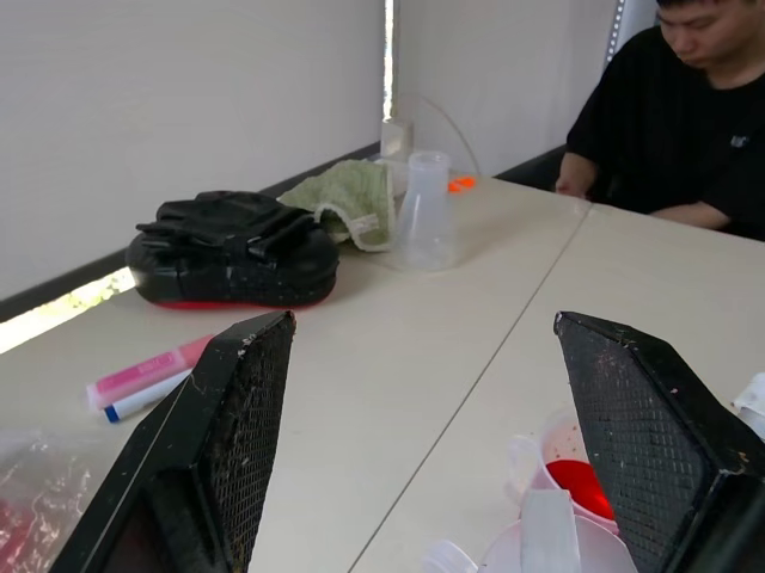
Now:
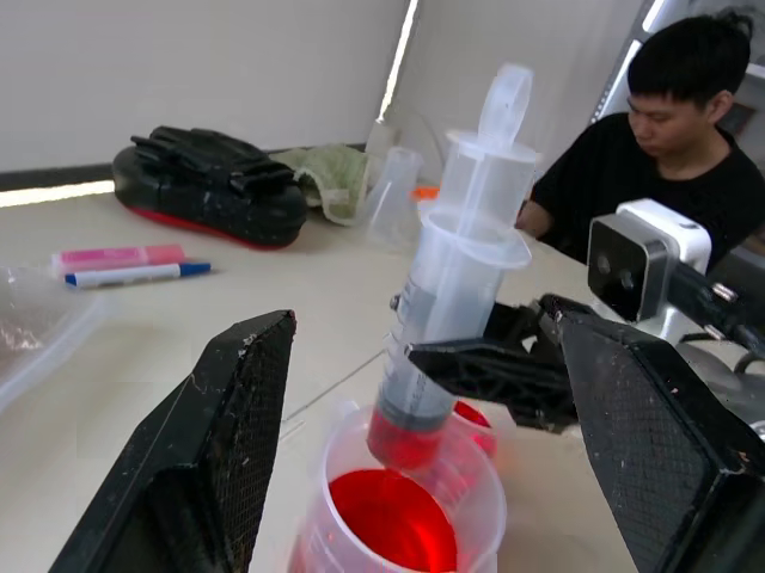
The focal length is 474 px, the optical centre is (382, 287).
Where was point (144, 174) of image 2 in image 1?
[158, 266]
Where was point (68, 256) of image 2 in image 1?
[103, 384]
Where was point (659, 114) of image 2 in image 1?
[699, 20]
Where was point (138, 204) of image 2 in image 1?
[161, 298]
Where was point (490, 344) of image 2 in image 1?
hidden
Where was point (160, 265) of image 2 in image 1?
hidden
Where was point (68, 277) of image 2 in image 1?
[108, 410]
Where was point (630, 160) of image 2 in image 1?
[673, 80]
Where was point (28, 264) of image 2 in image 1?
[65, 405]
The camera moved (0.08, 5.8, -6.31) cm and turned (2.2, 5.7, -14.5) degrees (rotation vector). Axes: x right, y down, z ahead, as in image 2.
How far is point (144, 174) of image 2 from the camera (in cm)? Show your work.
Match in image 1: (158, 266)
Lens distortion: small
With the camera's turn undone = (158, 266) rotated by (-2.2, -5.7, 14.5) degrees = (110, 219)
Parallax in y = 219 - 174 = 45 px
Pixels from centre = 219 - 287 = -68 px
Depth = (focal length * move down - pixels from centre * move ahead) / parallax = (474 * 5.8 - (-68) * (-6.31)) / 45 = (2749.2 - 429.08) / 45 = 2320.12 / 45 = 51.6 cm
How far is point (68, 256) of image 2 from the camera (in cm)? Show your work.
Match in image 1: (103, 384)
Lens distortion: small
With the camera's turn undone = (103, 384) rotated by (-2.2, -5.7, 14.5) degrees = (14, 325)
Parallax in y = 325 - 256 = 69 px
Pixels from centre = 325 - 287 = 38 px
Depth = (focal length * move down - pixels from centre * move ahead) / parallax = (474 * 5.8 - 38 * (-6.31)) / 69 = (2749.2 - (-239.78)) / 69 = 2988.98 / 69 = 43.3 cm
